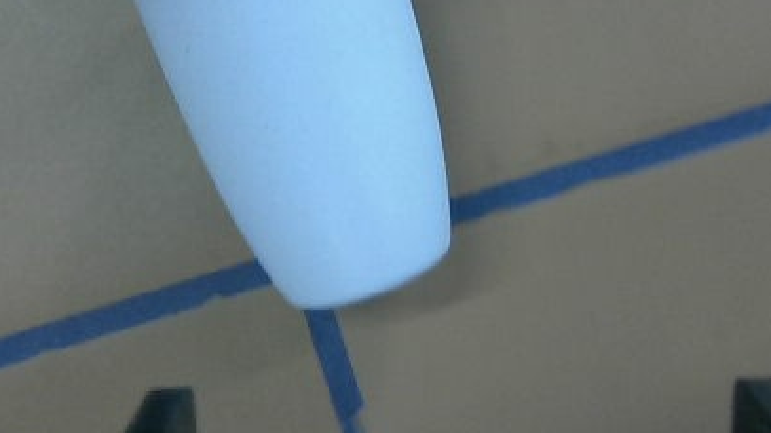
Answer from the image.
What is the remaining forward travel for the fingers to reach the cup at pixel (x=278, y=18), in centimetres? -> about 7.4 centimetres
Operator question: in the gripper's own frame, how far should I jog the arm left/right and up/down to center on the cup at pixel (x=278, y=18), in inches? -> left 1.7 inches and up 2.7 inches
